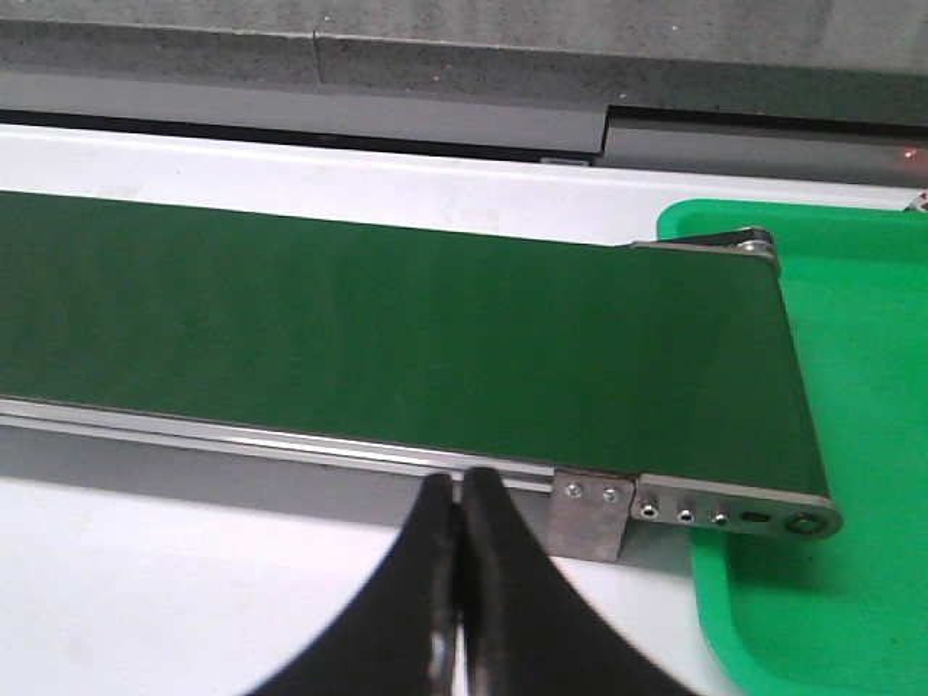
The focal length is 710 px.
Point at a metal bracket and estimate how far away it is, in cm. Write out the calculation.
Position in the image: (592, 516)
Endpoints: (550, 511), (626, 520)
Span in pixels = √((626 - 550)² + (520 - 511)²) = 77 px
Actual span ≈ 3.3 cm
Depth = focal length · actual span / span in pixels = 710 · 3.3 / 77 = 30.4 cm
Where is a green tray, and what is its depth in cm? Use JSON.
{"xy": [841, 579], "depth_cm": 32.9}
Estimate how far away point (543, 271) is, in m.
0.378
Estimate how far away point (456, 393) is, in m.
0.321
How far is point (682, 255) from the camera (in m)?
0.387
